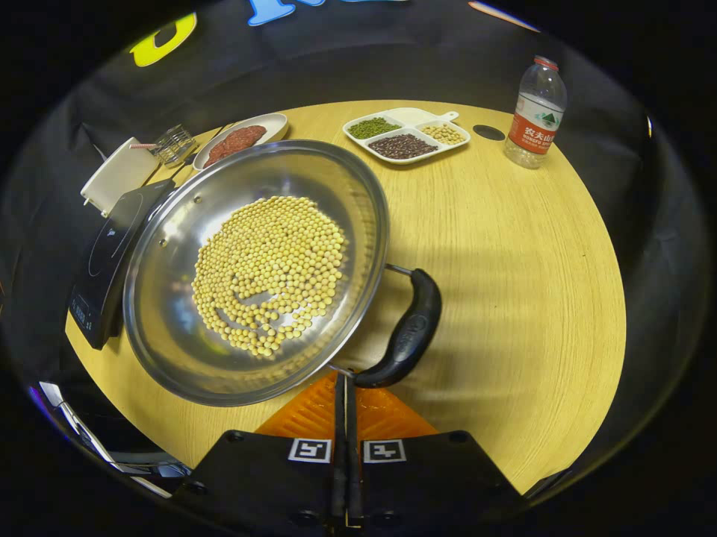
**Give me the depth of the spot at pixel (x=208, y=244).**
About 23.8 cm

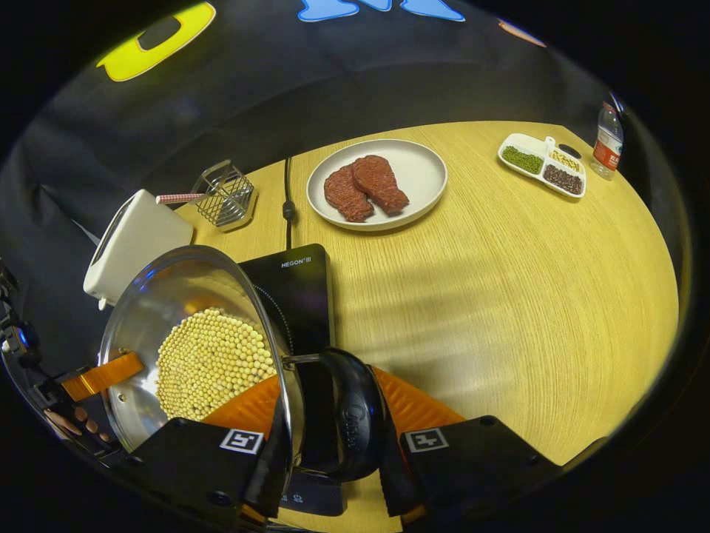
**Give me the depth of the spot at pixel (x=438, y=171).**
About 30.3 cm

